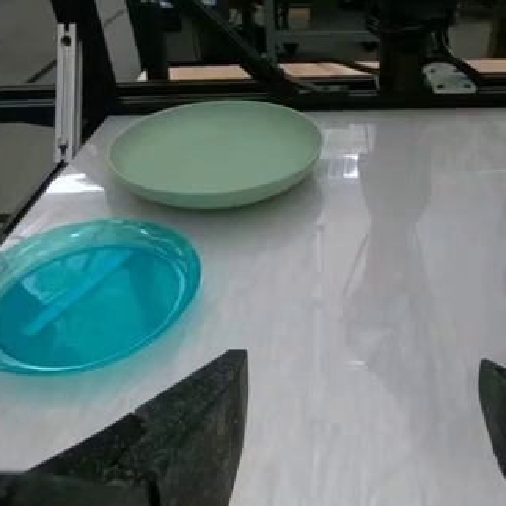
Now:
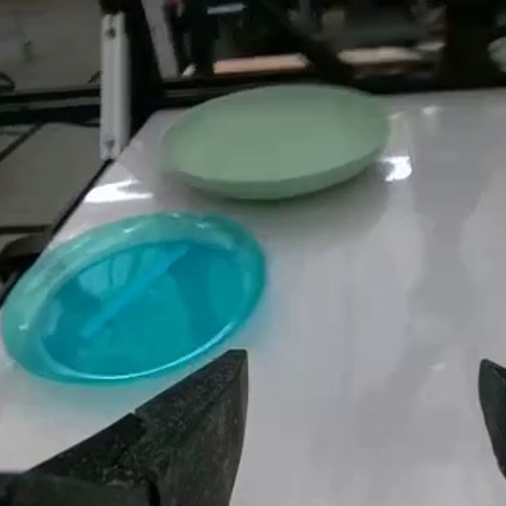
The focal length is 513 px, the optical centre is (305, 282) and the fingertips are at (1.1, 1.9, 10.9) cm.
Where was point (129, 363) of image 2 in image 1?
[73, 356]
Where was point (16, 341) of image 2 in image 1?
out of view
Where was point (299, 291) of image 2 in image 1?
[231, 294]
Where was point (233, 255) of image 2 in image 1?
[172, 260]
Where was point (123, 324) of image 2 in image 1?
[68, 321]
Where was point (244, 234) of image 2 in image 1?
[183, 241]
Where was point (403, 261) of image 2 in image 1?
[327, 269]
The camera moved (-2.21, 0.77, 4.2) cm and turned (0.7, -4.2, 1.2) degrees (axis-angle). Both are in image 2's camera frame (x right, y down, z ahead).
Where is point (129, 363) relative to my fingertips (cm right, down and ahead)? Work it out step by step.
Same point in image 1: (73, 356)
Lens distortion: small, but the point shifts too little to triangulate reliably
Depth ≈ 27.4 cm
Right of the camera = (x - centre x) · depth / focal length = (129 - 305) · 27.4 / 513 = -9.4 cm
Down from the camera = (y - centre y) · depth / focal length = (363 - 282) · 27.4 / 513 = 4.3 cm
Offset = (right, down, depth) - fingertips = (-9.4, 4.3, 27.4) - (1.1, 1.9, 10.9) = (-10.5, 2.4, 16.5) cm
Would the fingertips close on that exact spot? no
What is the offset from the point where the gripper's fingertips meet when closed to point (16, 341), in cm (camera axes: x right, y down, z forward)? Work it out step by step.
Same point in image 1: out of view, so can't triangulate
Depth ≈ 28.1 cm
Right of the camera ≈ -16.0 cm
Down from the camera ≈ 3.3 cm
Offset = (right, down, depth) - fingertips = (-16.0, 3.3, 28.1) - (1.1, 1.9, 10.9) = (-17.1, 1.4, 17.2) cm
Would the fingertips close on that exact spot? no
